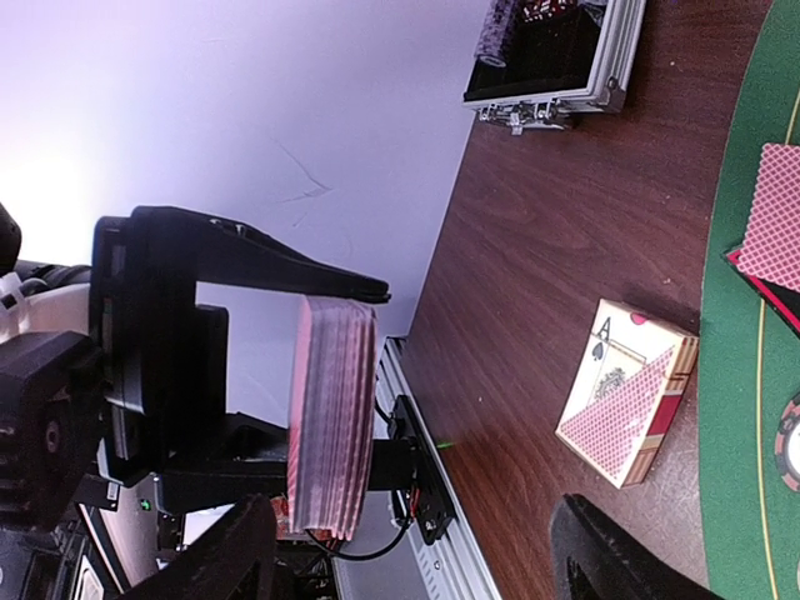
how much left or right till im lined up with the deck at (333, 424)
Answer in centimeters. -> Estimate: 2.0 centimeters left.
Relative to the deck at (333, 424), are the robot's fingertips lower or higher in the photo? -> The robot's fingertips are lower in the photo.
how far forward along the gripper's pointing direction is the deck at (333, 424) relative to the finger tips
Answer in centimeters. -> About 1.6 centimeters along the axis.
